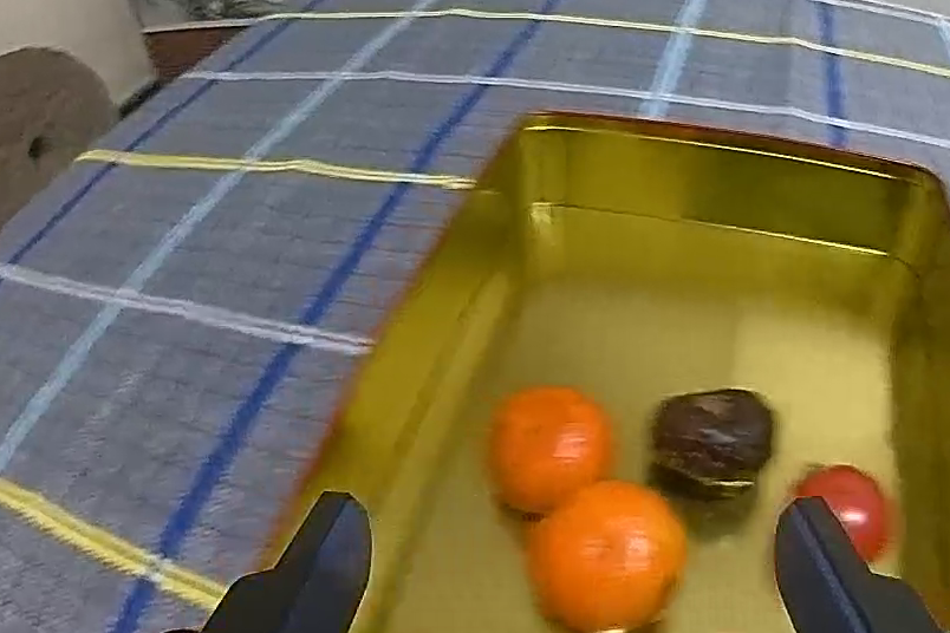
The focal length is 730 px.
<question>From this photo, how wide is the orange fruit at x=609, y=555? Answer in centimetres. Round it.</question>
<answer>4 cm</answer>
